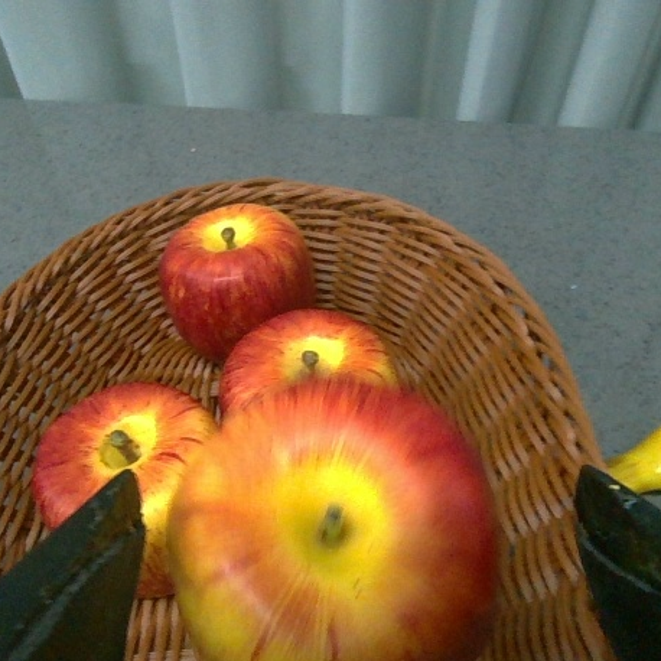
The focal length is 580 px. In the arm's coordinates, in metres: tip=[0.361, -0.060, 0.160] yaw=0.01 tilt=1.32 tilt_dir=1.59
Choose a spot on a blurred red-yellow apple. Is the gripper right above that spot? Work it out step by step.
Blurred red-yellow apple: at (332, 540)
Spot straight below the gripper: (344, 476)
Error right in the picture ~ -0.003 m
Error up in the picture ~ -0.011 m
Picture right, in the arm's axes = (cos(yaw), sin(yaw)) = (cos(0.01), sin(0.01)) = (1.000, 0.010)
Picture up, in the arm's axes = (-sin(yaw), cos(yaw)) = (-0.010, 1.000)
Move = error right * picture right + error up * picture up = -0.003 * (1.000, 0.010) + (-0.011) * (-0.010, 1.000) = (-0.003, -0.011) m
New position = tip + move = (0.361, -0.060) + (-0.003, -0.011) = (0.358, -0.071) m
Distance to move = sqrt((-0.003)**2 + (-0.011)**2) = 0.011 m
Lined up (within 0.02 m)? 0.011 < 0.02, so yes
